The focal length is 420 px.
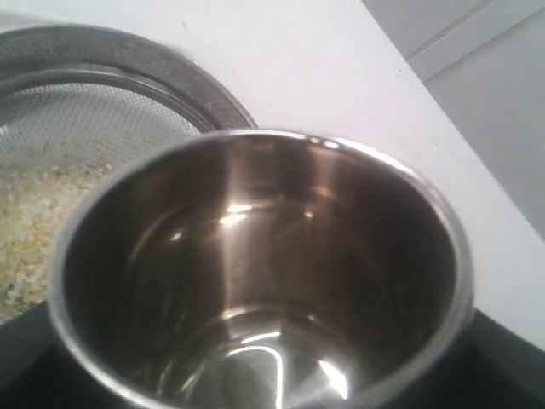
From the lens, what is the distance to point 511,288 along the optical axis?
40.6 centimetres

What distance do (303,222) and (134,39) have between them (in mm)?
175

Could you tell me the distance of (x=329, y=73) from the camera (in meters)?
0.39

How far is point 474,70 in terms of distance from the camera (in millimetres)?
831

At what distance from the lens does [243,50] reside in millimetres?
355

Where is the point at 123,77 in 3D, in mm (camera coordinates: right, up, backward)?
(-95, 70, -271)

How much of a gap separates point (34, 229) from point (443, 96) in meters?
0.87

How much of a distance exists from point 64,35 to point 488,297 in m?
0.40

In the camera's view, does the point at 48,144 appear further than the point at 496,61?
No

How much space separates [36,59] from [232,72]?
146 mm

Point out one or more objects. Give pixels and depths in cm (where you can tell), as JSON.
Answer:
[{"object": "sieve", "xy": [111, 77], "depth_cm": 26.9}, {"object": "cup", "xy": [264, 273]}]

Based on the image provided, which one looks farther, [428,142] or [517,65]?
[517,65]

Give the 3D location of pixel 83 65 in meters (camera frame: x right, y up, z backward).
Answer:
(-0.114, 0.074, -0.256)

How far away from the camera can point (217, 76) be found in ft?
1.10

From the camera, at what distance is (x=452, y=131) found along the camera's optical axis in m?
0.44

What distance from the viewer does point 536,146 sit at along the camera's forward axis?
2.725 ft

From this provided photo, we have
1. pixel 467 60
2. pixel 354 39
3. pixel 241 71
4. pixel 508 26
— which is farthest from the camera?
pixel 467 60

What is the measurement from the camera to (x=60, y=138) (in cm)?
26.2
